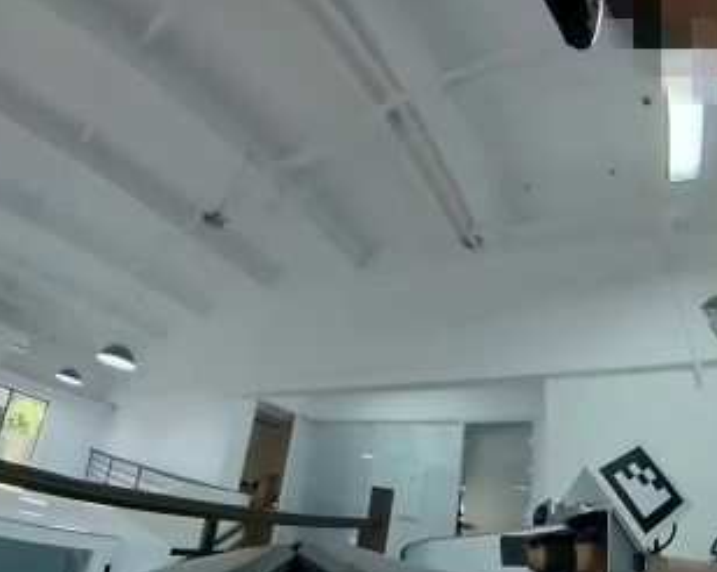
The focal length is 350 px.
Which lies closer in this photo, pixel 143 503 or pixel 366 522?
pixel 143 503

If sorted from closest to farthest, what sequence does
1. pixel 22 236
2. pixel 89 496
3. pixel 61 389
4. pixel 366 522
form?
pixel 89 496 → pixel 366 522 → pixel 22 236 → pixel 61 389

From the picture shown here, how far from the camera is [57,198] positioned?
11.371 ft

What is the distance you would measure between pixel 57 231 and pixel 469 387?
17.078 ft

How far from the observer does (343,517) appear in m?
2.11

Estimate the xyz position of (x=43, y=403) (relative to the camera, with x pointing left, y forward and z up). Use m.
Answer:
(6.082, 4.915, -1.997)

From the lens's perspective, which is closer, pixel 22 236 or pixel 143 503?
pixel 143 503

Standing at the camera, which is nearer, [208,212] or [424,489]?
[208,212]

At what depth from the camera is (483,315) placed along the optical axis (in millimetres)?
3118

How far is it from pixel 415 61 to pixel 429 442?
4.40m

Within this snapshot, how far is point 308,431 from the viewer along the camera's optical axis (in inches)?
220.07

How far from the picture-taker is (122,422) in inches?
224.16

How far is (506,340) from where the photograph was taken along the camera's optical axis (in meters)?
2.88

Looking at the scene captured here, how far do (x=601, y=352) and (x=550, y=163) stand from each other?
4.824ft

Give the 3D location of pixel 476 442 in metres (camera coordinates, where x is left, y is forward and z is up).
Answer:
(-1.660, 4.441, -2.055)

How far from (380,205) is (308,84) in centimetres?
129.2

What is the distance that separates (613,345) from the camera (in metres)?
2.44

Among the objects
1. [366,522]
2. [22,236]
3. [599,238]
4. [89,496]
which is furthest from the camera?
[22,236]

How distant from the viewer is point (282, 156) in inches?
124.66

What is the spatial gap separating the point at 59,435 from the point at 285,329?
5.34 m

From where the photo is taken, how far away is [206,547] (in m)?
1.22

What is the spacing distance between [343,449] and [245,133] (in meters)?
4.56

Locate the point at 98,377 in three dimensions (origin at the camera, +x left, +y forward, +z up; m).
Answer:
(5.251, 5.800, -1.669)
